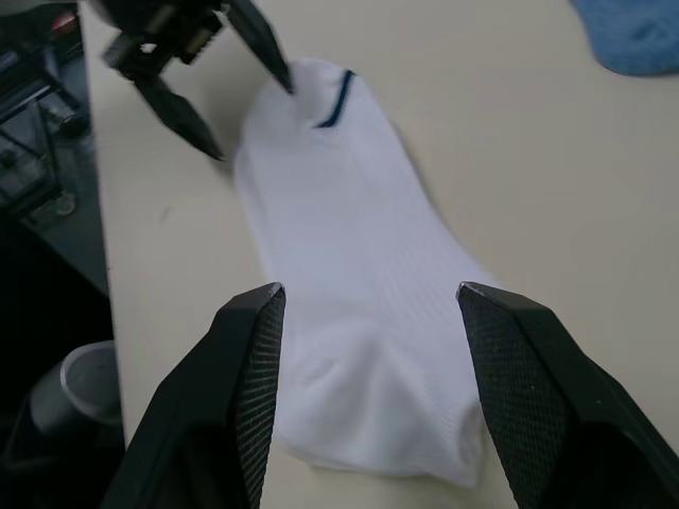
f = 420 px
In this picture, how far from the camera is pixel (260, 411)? The scene depth at pixel (260, 411) is 7.3 centimetres.
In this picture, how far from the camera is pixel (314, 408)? The scene depth at pixel (314, 408) is 14.7 centimetres.
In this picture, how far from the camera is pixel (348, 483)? The scene depth at pixel (348, 483) is 14.3 centimetres.
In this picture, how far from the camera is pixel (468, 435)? The scene depth at pixel (468, 435) is 13.5 centimetres.
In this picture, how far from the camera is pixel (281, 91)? The scene depth at pixel (281, 91) is 26.8 centimetres.
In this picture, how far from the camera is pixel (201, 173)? The scene depth at pixel (201, 173) is 26.4 centimetres.
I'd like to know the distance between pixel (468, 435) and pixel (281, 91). Pixel (468, 435) and pixel (281, 91) are 22.6 centimetres apart.
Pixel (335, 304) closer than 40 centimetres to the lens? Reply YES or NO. YES.
